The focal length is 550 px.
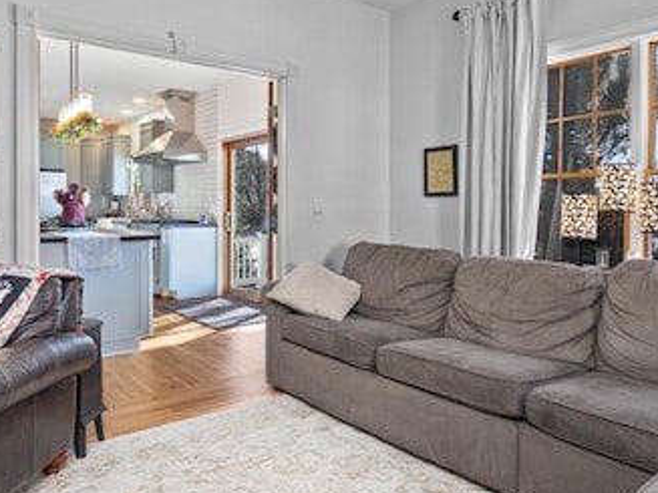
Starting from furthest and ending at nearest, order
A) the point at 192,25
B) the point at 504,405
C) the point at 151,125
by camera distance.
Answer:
1. the point at 151,125
2. the point at 192,25
3. the point at 504,405

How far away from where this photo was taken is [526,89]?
3537 millimetres

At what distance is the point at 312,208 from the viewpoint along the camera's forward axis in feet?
14.3

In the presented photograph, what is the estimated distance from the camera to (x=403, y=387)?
2.62 meters

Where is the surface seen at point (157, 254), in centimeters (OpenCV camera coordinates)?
(-221, 9, 719)

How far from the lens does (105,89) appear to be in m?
7.36

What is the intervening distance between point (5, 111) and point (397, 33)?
3087mm

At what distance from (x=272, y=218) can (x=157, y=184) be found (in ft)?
15.0

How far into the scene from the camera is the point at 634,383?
2.19 m

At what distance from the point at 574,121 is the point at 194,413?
3.01m

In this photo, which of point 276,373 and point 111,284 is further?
point 111,284

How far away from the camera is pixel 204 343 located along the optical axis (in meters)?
4.72

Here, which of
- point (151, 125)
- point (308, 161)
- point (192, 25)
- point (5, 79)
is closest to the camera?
point (5, 79)

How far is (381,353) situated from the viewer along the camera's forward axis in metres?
2.74

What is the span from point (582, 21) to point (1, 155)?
3.54 metres

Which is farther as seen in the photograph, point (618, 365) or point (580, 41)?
point (580, 41)

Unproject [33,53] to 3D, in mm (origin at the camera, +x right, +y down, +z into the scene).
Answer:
(-1660, -1093, 3081)

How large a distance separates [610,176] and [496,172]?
875 mm

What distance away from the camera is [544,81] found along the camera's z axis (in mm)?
3488

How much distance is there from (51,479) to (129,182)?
777cm

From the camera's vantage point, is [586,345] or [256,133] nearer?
[586,345]

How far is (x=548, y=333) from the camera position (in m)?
2.60

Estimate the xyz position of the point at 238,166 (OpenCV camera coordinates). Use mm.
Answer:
(-1183, -1074, 7208)
